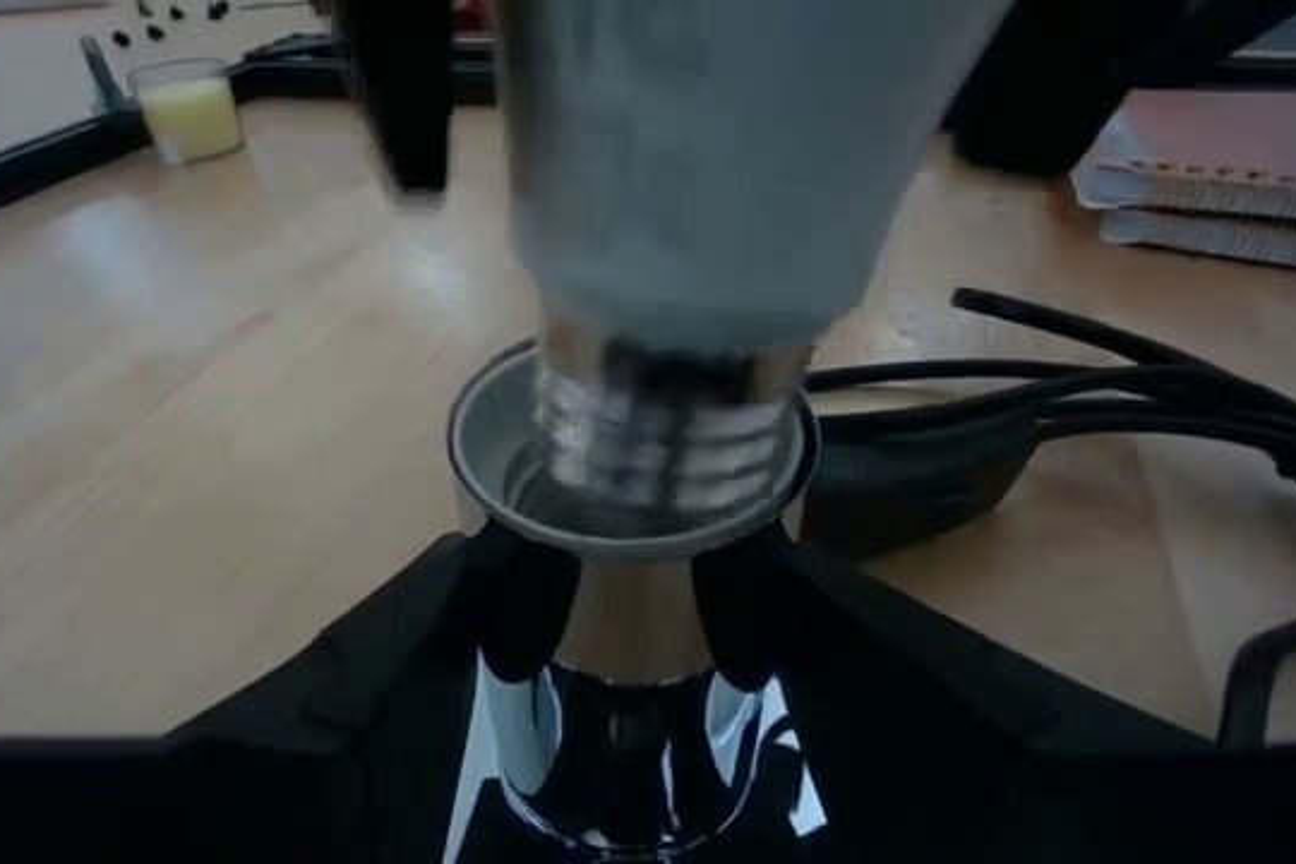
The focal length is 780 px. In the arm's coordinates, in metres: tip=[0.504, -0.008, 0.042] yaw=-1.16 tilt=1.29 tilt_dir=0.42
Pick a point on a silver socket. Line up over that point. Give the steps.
Silver socket: at (630, 457)
Going straight down, the gripper lands at: (612, 749)
Offset right in the picture ≈ -0.001 m
Offset up in the picture ≈ -0.018 m (measured parallel to the ground, though from here the point appears above the landing spot)
Picture right, in the arm's axes = (cos(yaw), sin(yaw)) = (cos(-1.16), sin(-1.16)) = (0.399, -0.917)
Picture up, in the arm's axes = (-sin(yaw), cos(yaw)) = (0.917, 0.399)
Move = offset right * picture right + offset up * picture up = -0.001 * (0.399, -0.917) + (-0.018) * (0.917, 0.399) = (-0.017, -0.006) m
New position = tip + move = (0.504, -0.008) + (-0.017, -0.006) = (0.487, -0.014) m
Length of the move = sqrt((-0.017)^2 + (-0.006)^2) = 0.018 m
Lined up to begin with (within 0.02 m)? 0.018 < 0.02, so yes
